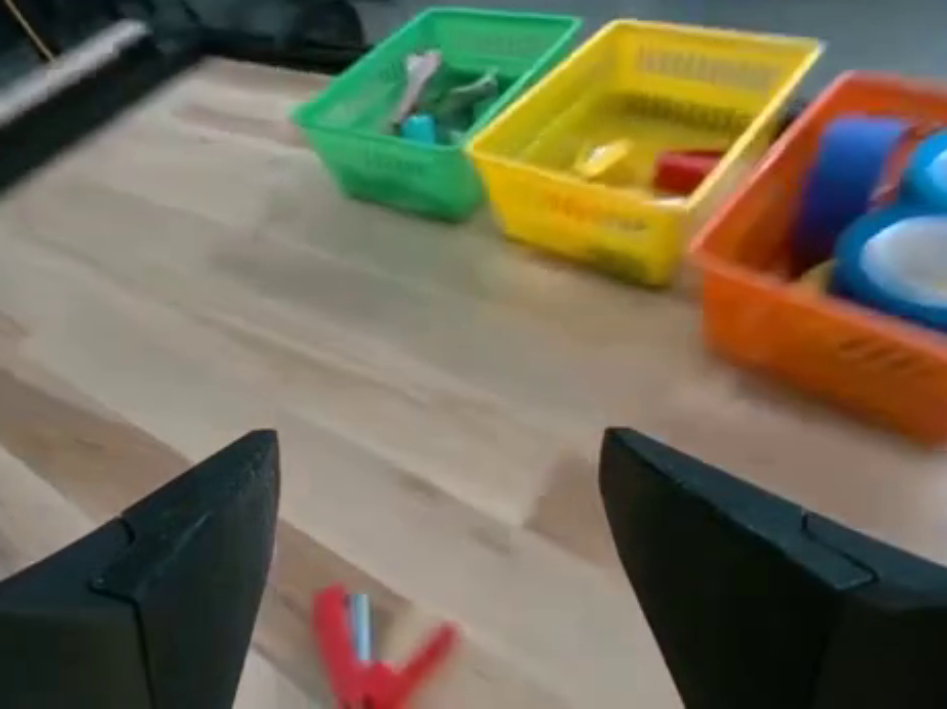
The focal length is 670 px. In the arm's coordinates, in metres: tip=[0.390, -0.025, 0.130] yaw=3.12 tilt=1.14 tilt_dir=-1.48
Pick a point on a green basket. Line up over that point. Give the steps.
Green basket: pixel (396, 173)
Where the gripper would land: (529, 706)
Gap right in the picture: about -0.034 m
Gap up in the picture: about 0.263 m
Picture right, in the arm's axes = (cos(yaw), sin(yaw)) = (cos(3.12), sin(3.12)) = (-1.000, 0.022)
Picture up, in the arm's axes = (-sin(yaw), cos(yaw)) = (-0.022, -1.000)
Move = gap right * picture right + gap up * picture up = -0.034 * (-1.000, 0.022) + 0.263 * (-0.022, -1.000) = (0.028, -0.264) m
Target = tip + move = (0.390, -0.025) + (0.028, -0.264) = (0.418, -0.289) m
Length of the move = sqrt(0.028^2 + (-0.264)^2) = 0.265 m
Lined up before moving (within 0.02 m)? 0.265 >= 0.02, so no
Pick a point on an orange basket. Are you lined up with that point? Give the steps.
Orange basket: pixel (911, 378)
Where the gripper would land: (529, 706)
Gap right in the picture: about 0.140 m
Gap up in the picture: about 0.082 m
Picture right, in the arm's axes = (cos(yaw), sin(yaw)) = (cos(3.12), sin(3.12)) = (-1.000, 0.022)
Picture up, in the arm's axes = (-sin(yaw), cos(yaw)) = (-0.022, -1.000)
Move = gap right * picture right + gap up * picture up = 0.140 * (-1.000, 0.022) + 0.082 * (-0.022, -1.000) = (-0.142, -0.079) m
Target = tip + move = (0.390, -0.025) + (-0.142, -0.079) = (0.248, -0.104) m
Length of the move = sqrt((-0.142)^2 + (-0.079)^2) = 0.162 m
Lined up (within 0.02 m)? 0.162 >= 0.02, so no
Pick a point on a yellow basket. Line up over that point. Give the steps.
Yellow basket: pixel (665, 87)
Where the gripper would land: (529, 706)
Gap right in the picture: about 0.125 m
Gap up in the picture: about 0.314 m
Picture right, in the arm's axes = (cos(yaw), sin(yaw)) = (cos(3.12), sin(3.12)) = (-1.000, 0.022)
Picture up, in the arm's axes = (-sin(yaw), cos(yaw)) = (-0.022, -1.000)
Move = gap right * picture right + gap up * picture up = 0.125 * (-1.000, 0.022) + 0.314 * (-0.022, -1.000) = (-0.132, -0.311) m
Target = tip + move = (0.390, -0.025) + (-0.132, -0.311) = (0.258, -0.336) m
Length of the move = sqrt((-0.132)^2 + (-0.311)^2) = 0.338 m
Lined up before moving (within 0.02 m)? 0.338 >= 0.02, so no
